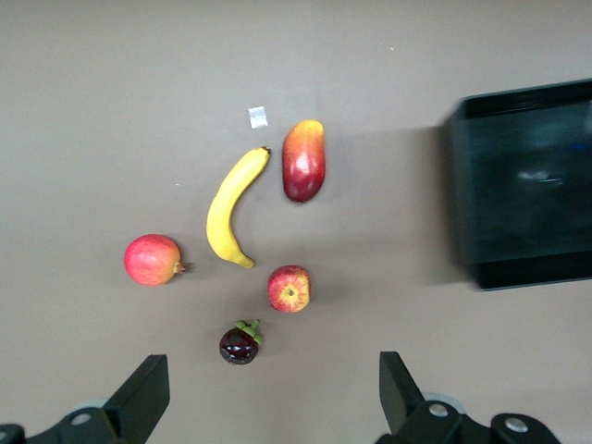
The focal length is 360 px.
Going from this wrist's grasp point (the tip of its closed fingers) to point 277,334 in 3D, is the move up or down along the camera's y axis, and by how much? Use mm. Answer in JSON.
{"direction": "down", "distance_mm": 121}

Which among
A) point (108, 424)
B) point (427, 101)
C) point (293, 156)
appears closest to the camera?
point (108, 424)

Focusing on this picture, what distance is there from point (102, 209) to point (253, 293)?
275mm

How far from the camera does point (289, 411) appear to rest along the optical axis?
0.631m

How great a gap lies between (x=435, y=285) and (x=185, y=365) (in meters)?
0.446

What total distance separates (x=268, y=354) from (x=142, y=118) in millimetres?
431

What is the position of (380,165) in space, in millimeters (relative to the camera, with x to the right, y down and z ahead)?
(129, -96, 568)

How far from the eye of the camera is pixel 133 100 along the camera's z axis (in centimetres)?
53.7

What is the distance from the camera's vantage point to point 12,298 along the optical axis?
22.73 inches

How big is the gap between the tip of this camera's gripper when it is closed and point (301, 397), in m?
0.521

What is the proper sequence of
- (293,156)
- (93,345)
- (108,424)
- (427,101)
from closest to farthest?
(108,424) < (293,156) < (427,101) < (93,345)

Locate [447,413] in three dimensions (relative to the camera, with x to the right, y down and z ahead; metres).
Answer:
(0.043, 0.054, 0.102)

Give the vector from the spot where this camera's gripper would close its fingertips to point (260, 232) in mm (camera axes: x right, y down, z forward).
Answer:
(-52, -52, 414)

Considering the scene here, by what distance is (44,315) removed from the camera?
0.585 metres

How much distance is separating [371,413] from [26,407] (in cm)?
59.7

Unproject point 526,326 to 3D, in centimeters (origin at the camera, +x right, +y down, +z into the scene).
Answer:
(40.0, 17.6, 62.4)

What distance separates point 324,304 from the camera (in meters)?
0.601

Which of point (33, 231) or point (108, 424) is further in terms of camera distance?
point (33, 231)

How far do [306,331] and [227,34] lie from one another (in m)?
0.484

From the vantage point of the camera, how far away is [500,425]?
0.316ft

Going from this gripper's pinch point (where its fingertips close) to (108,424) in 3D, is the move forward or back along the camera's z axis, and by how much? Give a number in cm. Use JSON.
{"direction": "back", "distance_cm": 6.3}

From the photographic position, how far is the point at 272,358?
61.3 cm

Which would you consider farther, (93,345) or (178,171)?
(93,345)

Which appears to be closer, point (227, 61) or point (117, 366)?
point (227, 61)

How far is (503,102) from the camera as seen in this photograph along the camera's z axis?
1.657ft

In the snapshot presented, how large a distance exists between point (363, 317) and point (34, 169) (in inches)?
22.61

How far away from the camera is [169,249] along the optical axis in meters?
0.536
